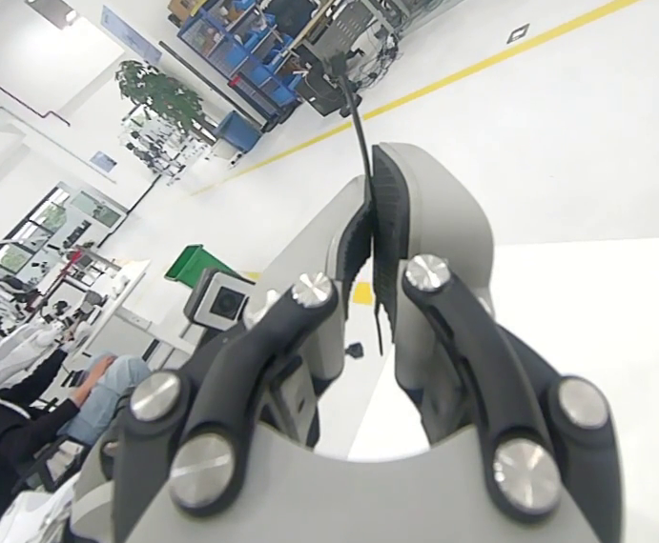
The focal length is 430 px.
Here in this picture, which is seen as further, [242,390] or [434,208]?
[434,208]

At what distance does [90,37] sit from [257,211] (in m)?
5.25

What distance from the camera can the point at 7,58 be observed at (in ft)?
20.51

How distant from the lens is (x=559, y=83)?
161.4cm

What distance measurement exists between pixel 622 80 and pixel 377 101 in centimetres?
205.2

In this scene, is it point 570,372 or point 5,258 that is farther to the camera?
point 5,258

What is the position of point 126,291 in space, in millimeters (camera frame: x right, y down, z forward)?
(-1106, 68, 2546)

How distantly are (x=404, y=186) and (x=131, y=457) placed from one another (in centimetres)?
7.3

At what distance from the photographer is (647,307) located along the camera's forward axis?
1.152ft

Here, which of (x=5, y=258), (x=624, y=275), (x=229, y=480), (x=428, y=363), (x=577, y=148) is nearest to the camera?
(x=229, y=480)

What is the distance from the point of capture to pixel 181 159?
249.69 inches

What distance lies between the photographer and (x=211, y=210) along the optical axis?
493.0 cm

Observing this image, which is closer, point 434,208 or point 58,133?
point 434,208

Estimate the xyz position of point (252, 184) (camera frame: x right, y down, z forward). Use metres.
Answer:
(-0.785, -0.949, 4.412)

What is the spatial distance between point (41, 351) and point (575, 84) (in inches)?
107.69

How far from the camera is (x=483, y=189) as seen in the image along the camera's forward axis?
1.67 metres

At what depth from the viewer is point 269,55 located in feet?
14.84

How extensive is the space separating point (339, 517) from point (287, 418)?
0.081 ft

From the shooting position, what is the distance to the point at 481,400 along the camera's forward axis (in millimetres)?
74

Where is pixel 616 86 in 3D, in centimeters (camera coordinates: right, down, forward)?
(106.9, -68.1, 136.7)

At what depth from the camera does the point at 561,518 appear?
0.06 m

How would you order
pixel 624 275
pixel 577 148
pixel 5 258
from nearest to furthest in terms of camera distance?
pixel 624 275
pixel 577 148
pixel 5 258

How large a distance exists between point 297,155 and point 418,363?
396.8 centimetres
